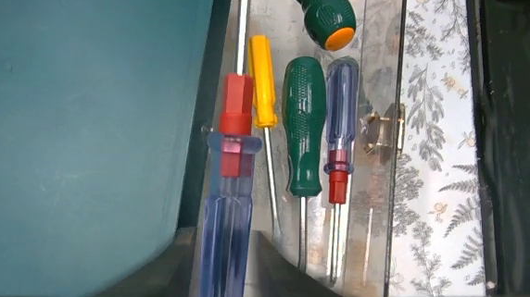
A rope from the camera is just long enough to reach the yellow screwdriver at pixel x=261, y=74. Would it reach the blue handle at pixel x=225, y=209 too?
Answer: yes
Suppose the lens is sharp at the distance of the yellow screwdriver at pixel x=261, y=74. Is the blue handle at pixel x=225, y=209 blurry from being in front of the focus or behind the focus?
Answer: in front of the focus
